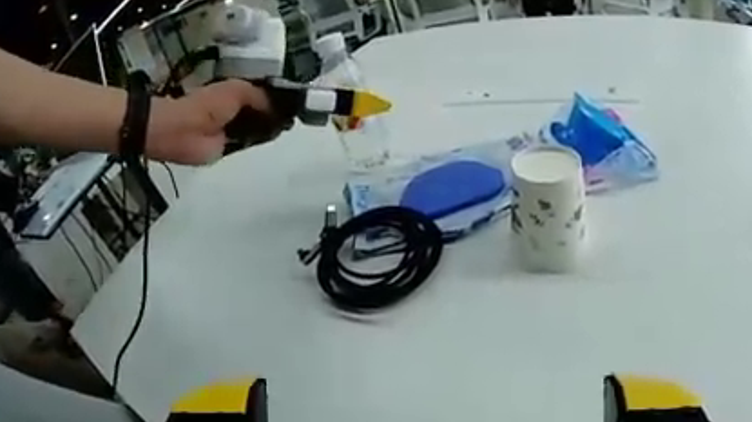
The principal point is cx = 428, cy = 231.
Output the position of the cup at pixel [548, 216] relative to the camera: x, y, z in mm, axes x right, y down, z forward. (83, -3, 266)
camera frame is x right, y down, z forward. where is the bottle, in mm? (-81, -98, 439)
